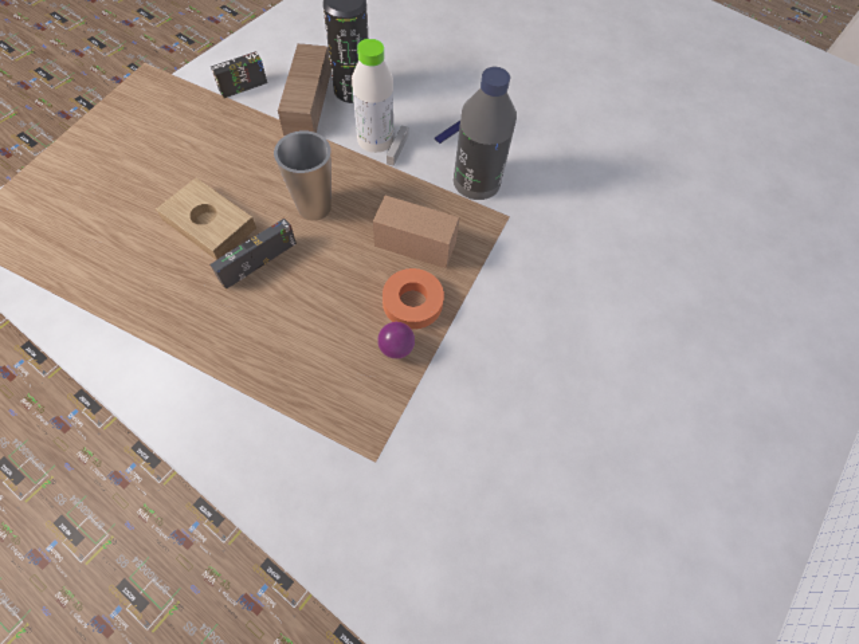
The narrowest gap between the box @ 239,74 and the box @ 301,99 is 1.6 inches.
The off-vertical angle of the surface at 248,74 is 0 degrees.
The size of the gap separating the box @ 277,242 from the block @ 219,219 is 1.0 inches.
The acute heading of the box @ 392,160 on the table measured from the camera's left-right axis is 72 degrees.
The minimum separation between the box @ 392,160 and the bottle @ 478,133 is 3.1 inches.
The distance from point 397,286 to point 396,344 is 3.2 inches.
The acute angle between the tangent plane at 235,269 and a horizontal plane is 89 degrees.
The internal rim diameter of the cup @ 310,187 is 2.1 inches.
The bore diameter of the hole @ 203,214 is 1.2 inches.
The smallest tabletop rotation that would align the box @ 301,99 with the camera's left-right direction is 85 degrees.
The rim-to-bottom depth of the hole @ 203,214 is 0.6 inches.
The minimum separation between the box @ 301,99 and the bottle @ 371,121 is 2.2 inches.
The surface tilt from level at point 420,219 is 0 degrees.
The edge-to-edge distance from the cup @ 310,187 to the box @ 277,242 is 1.1 inches.
